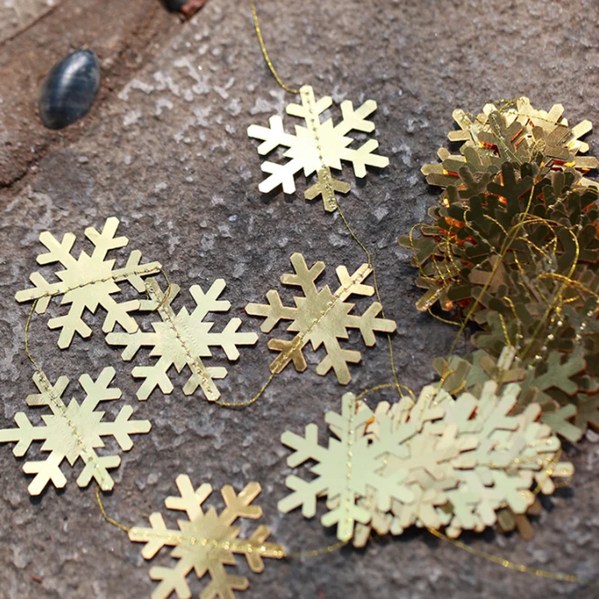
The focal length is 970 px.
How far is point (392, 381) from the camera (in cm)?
30.8
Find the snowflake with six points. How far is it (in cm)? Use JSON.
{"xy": [318, 147], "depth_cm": 34.3}
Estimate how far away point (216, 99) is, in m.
0.361
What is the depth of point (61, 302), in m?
0.330
